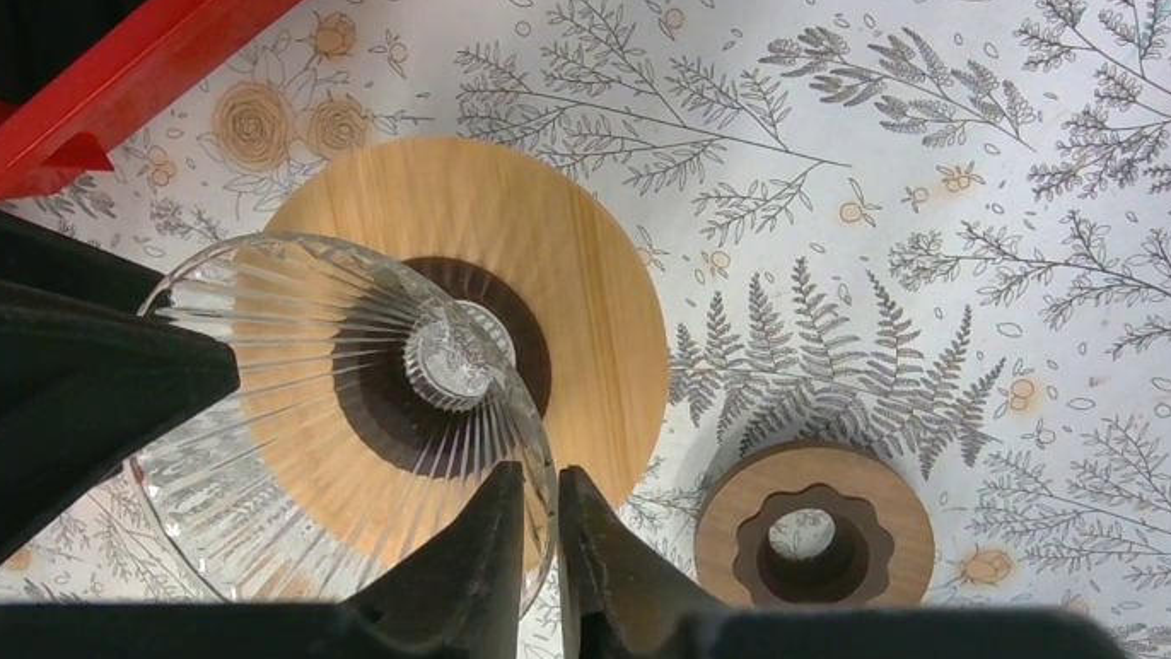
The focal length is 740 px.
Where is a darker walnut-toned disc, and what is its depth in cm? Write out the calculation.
Location: (871, 565)
Opposite edges: (699, 524), (929, 524)
Apparent size = 929 - 699 = 230 px
Physical size ≈ 9.4 cm
Distance from the camera = focal length × physical size / apparent size = 740 × 9.4 / 230 = 30.2 cm
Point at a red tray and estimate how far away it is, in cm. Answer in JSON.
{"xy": [2, 151], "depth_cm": 27.0}
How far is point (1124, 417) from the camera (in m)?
0.308
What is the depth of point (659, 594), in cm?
8.0
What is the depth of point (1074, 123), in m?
0.284
